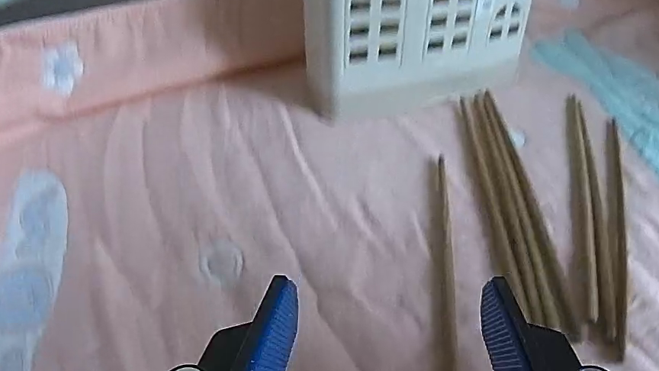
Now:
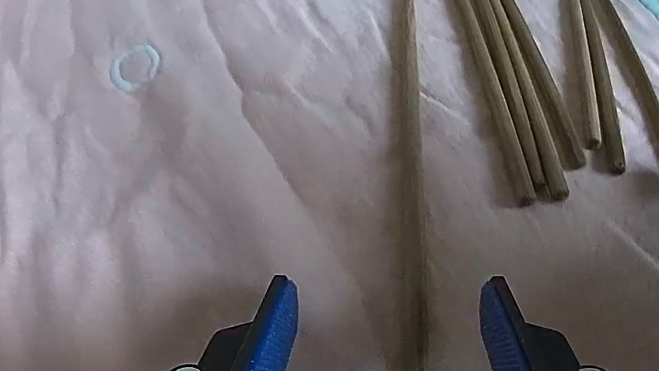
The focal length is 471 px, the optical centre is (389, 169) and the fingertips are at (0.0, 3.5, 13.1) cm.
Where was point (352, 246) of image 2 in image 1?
out of view
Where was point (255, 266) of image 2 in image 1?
out of view
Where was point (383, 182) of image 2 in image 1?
[429, 365]
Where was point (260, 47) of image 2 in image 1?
[326, 251]
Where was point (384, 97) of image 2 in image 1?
[428, 294]
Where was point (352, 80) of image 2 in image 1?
[403, 282]
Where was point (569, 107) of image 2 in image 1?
[572, 288]
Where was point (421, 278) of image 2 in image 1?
out of view
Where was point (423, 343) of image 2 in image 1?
out of view
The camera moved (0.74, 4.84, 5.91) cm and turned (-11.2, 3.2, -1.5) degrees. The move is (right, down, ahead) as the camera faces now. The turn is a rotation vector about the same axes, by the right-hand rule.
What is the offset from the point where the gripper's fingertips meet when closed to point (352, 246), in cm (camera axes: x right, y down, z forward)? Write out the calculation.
In image 1: out of view, so can't triangulate
Depth by eye ≈ 14.9 cm
Right of the camera = (x - centre x) · depth / focal length = (352 - 389) · 14.9 / 471 = -1.2 cm
Down from the camera = (y - centre y) · depth / focal length = (246 - 169) · 14.9 / 471 = 2.4 cm
Offset = (right, down, depth) - fingertips = (-1.2, 2.4, 14.9) - (0.0, 3.5, 13.1) = (-1.2, -1.1, 1.8) cm
Between the fingers? no
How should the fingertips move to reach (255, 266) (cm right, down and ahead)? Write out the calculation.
In image 1: out of view, so can't triangulate
Depth by eye ≈ 14.1 cm
Right of the camera ≈ -4.2 cm
Down from the camera ≈ 3.1 cm
Offset = (right, down, depth) - fingertips = (-4.2, 3.1, 14.1) - (0.0, 3.5, 13.1) = (-4.2, -0.4, 1.0) cm
Between the fingers? maybe
